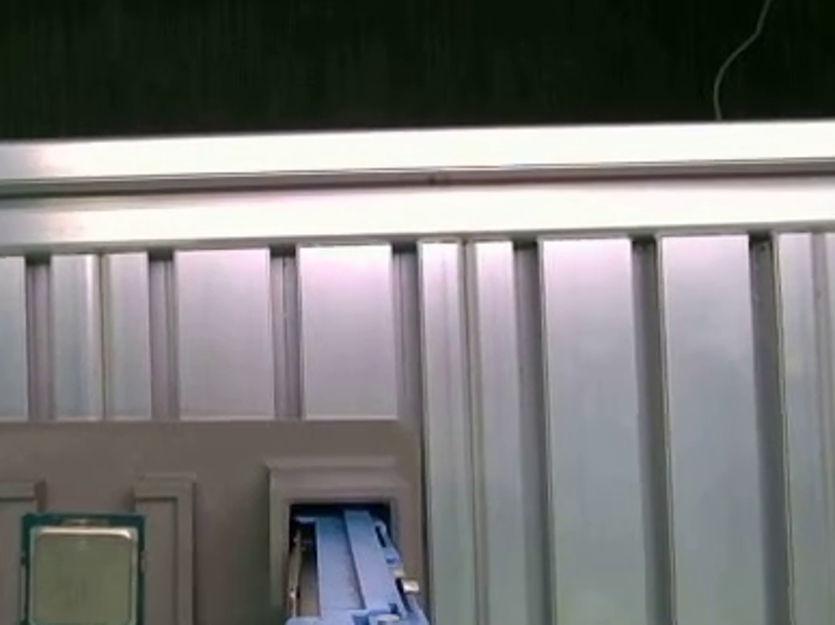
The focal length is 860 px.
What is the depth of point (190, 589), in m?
0.257
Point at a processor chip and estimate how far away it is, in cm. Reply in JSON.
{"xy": [80, 559], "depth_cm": 25.3}
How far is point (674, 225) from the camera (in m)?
0.281
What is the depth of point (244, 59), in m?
1.112
